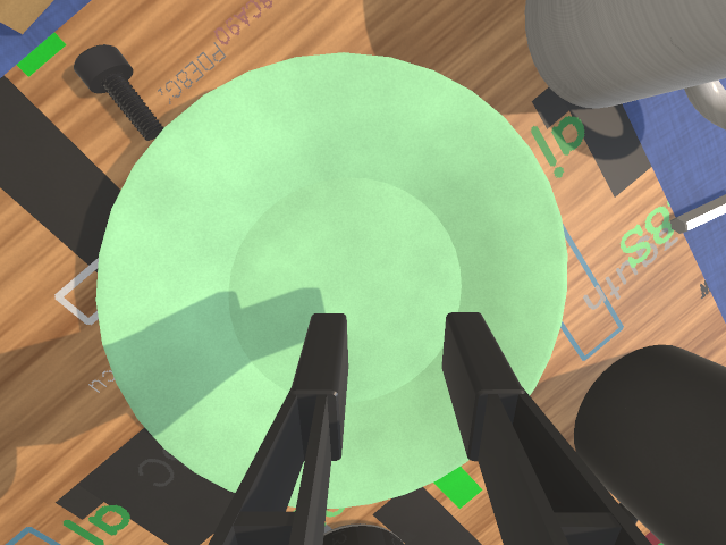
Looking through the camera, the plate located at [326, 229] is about 14.9 centimeters away.
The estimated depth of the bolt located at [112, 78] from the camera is 11.9 centimeters.
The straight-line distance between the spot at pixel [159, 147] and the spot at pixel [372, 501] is 16.3 centimeters.
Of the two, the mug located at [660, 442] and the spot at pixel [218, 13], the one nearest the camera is the spot at pixel [218, 13].
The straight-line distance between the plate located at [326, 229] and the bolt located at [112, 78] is 8.6 centimeters.
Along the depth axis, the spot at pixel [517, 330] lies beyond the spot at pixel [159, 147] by 4.8 centimeters.
